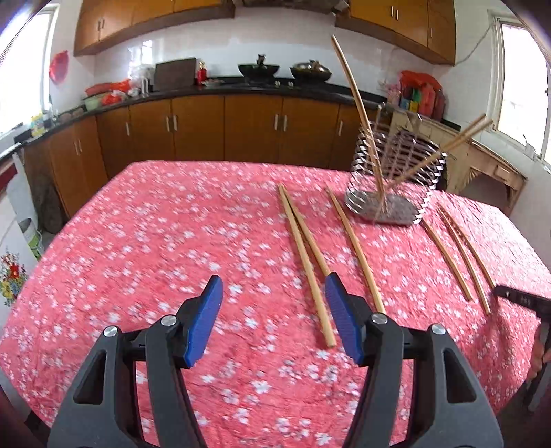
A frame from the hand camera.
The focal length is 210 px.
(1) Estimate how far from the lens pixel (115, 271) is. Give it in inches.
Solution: Approx. 7.1 in.
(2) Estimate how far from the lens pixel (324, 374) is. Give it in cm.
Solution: Approx. 12.9 cm.
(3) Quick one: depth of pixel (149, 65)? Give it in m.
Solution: Approx. 1.325 m.
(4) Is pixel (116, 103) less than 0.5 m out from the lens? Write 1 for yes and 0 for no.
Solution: 0
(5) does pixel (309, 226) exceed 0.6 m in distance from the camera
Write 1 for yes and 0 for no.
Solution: 0
